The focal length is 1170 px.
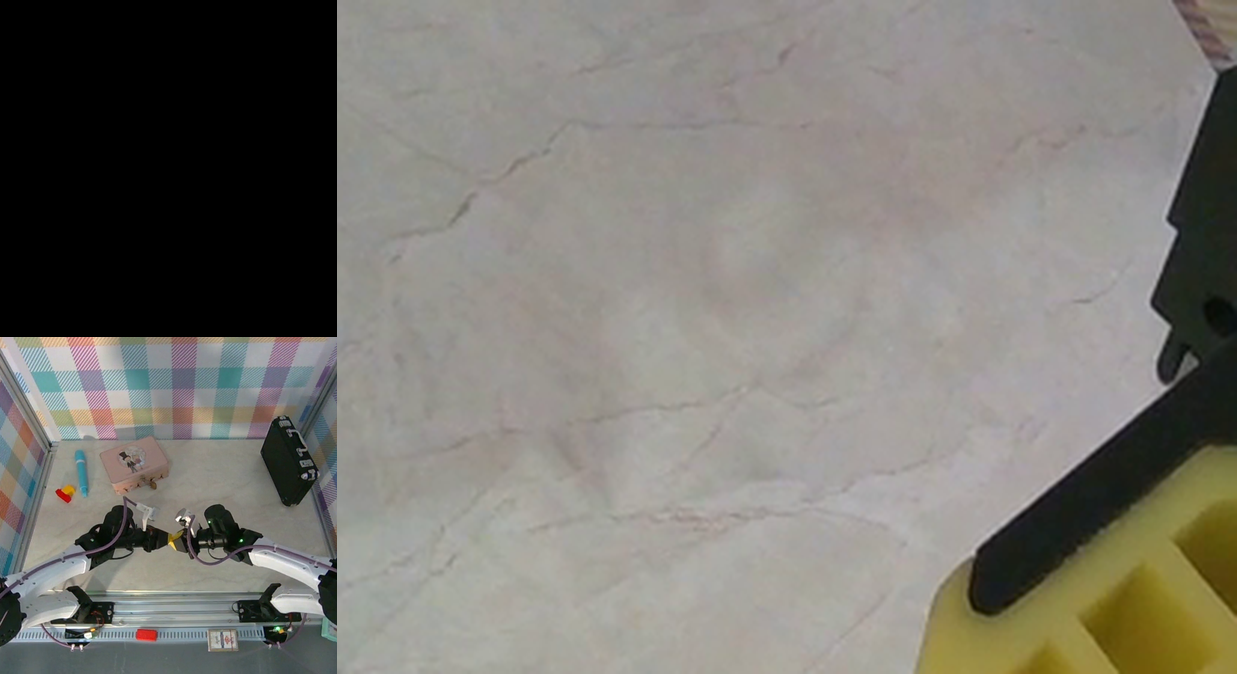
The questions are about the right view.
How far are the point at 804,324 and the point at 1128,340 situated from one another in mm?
166

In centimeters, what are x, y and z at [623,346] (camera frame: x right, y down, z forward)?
(-4.1, 0.3, 30.6)

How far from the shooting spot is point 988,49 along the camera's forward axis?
475 millimetres

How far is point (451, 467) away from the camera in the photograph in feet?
0.869

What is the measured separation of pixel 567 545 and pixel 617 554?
0.50 inches

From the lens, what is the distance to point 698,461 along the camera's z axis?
30.4 centimetres

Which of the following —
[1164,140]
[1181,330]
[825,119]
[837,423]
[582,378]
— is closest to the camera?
[1181,330]

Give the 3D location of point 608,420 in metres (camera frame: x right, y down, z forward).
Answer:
(-0.043, 0.021, 0.294)

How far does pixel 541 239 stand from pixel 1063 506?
8.80 inches

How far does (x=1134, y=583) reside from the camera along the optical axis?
0.323 feet

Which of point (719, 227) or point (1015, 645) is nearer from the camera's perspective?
point (1015, 645)

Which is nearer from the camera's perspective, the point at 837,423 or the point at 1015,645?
the point at 1015,645

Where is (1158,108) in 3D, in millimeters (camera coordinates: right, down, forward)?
(178, -109, 550)

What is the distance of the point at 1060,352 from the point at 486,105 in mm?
217

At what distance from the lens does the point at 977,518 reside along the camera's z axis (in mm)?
359

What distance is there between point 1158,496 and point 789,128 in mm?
292

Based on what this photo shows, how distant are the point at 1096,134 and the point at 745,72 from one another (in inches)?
7.53

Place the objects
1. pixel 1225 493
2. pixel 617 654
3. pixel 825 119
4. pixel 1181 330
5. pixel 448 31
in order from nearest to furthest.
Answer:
1. pixel 1225 493
2. pixel 1181 330
3. pixel 617 654
4. pixel 448 31
5. pixel 825 119

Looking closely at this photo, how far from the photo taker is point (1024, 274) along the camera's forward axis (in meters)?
0.428

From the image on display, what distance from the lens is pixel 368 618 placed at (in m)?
0.241

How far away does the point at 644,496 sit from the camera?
0.954 feet

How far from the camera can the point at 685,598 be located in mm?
286
